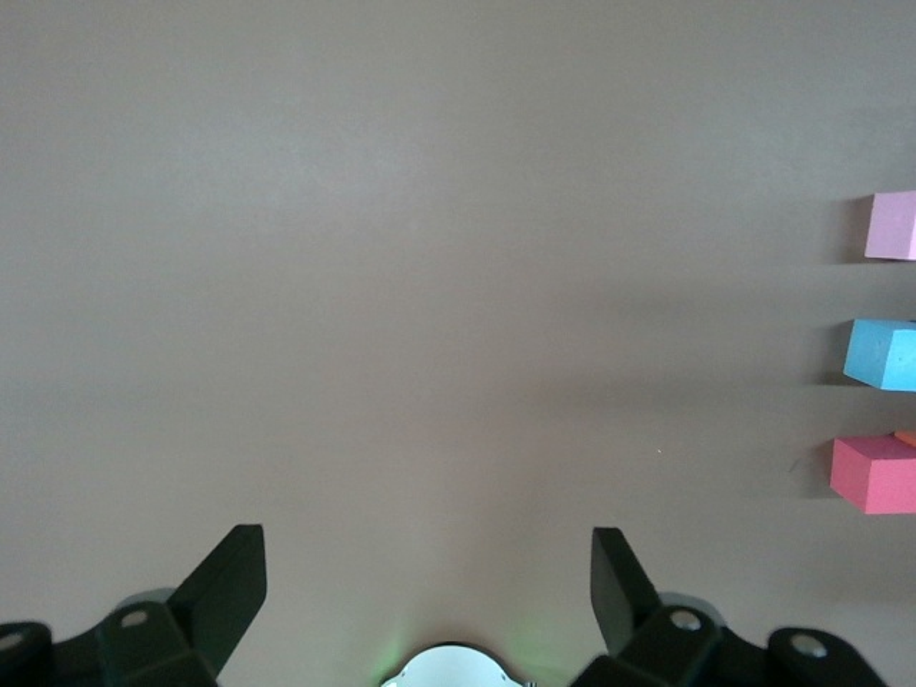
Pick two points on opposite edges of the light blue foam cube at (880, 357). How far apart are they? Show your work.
Real size ≈ 6.5 cm
Edges: (880, 321), (880, 387)
Size in pixels = 387 - 321 = 66 px
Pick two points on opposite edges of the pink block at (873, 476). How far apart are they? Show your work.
Real size ≈ 8.2 cm
Edges: (873, 437), (873, 513)
Size in pixels = 513 - 437 = 76 px
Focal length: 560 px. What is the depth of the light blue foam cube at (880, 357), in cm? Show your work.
Depth = focal length × real size / size in pixels = 560 × 6.5 / 66 = 55.2 cm
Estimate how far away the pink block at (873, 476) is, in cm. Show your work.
Depth = focal length × real size / size in pixels = 560 × 8.2 / 76 = 60.4 cm
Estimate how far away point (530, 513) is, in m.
0.647
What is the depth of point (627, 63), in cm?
53.5
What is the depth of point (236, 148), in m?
0.571
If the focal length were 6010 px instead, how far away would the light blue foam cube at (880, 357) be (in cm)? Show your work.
Depth = focal length × real size / size in pixels = 6010 × 6.5 / 66 = 591.9 cm
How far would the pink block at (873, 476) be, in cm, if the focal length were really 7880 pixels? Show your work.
Depth = focal length × real size / size in pixels = 7880 × 8.2 / 76 = 850.2 cm
